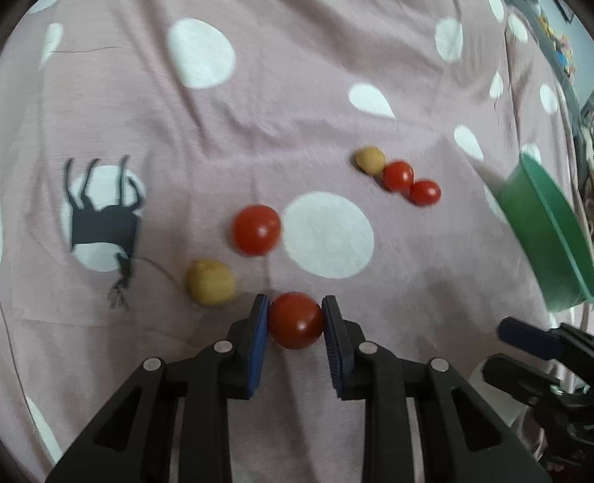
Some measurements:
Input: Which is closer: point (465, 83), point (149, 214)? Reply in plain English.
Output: Pretty sure it's point (149, 214).
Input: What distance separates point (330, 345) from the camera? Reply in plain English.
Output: The depth is 9 cm.
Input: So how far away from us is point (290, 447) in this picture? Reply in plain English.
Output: Approximately 8 cm.
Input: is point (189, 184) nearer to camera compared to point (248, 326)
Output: No
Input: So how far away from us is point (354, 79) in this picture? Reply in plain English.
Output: About 23 cm.
